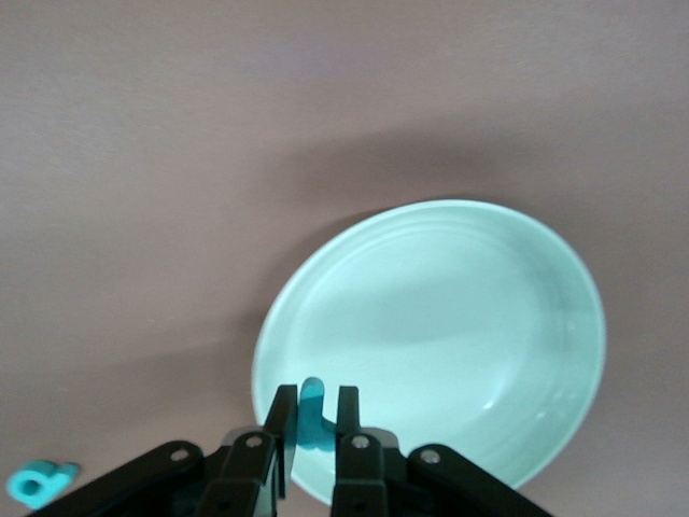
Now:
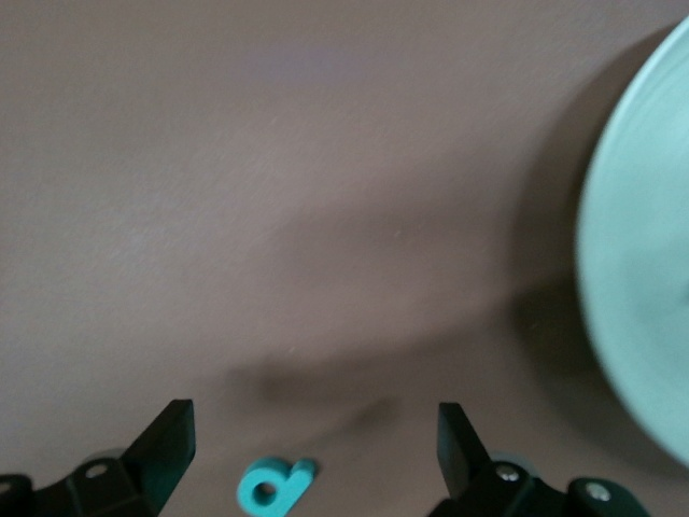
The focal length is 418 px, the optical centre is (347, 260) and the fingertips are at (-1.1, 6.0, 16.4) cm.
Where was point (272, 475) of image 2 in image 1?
[38, 476]
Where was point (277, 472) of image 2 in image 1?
[42, 474]
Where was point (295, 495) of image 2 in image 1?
[54, 490]
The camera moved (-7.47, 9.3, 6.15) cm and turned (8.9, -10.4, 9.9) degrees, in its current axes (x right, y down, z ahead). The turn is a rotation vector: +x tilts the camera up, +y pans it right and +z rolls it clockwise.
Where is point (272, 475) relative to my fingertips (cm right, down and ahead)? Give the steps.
Match in image 1: (38, 476)
Lens distortion: small
With the camera's turn undone = (38, 476) rotated by (-8.9, 10.4, -9.9) degrees = (163, 582)
Disparity in x = 163 − 272 = -109 px
Pixels from centre = 163 − 347 = -184 px
Depth = (focal length × move right − pixels from centre × move ahead) ÷ disparity = (418 × (-7.47) − (-184) × 6.15) ÷ (-109) = (-3122.46 − (-1131.6)) ÷ (-109) = -1990.86 ÷ (-109) = 18.3 cm
Right of the camera = (x − centre x) × depth ÷ focal length = (272 − 347) × 18.3 ÷ 418 = -3.3 cm
Down from the camera = (y − centre y) × depth ÷ focal length = (475 − 260) × 18.3 ÷ 418 = 9.4 cm
Offset = (right, down, depth) − fingertips = (-3.3, 9.4, 18.3) − (-1.1, 6.0, 16.4) = (-2.2, 3.4, 1.9) cm
Between the fingers? no
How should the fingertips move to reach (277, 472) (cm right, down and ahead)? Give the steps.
Match in image 1: (42, 474)
Lens distortion: small
With the camera's turn undone = (42, 474) rotated by (-8.9, 10.4, -9.9) degrees = (166, 580)
Disparity in x = 166 − 277 = -111 px
Pixels from centre = 166 − 347 = -181 px
Depth = (focal length × move right − pixels from centre × move ahead) ÷ disparity = (418 × (-7.47) − (-181) × 6.15) ÷ (-111) = (-3122.46 − (-1113.15)) ÷ (-111) = -2009.31 ÷ (-111) = 18.1 cm
Right of the camera = (x − centre x) × depth ÷ focal length = (277 − 347) × 18.1 ÷ 418 = -3.0 cm
Down from the camera = (y − centre y) × depth ÷ focal length = (472 − 260) × 18.1 ÷ 418 = 9.2 cm
Offset = (right, down, depth) − fingertips = (-3.0, 9.2, 18.1) − (-1.1, 6.0, 16.4) = (-1.9, 3.2, 1.7) cm
Between the fingers? no
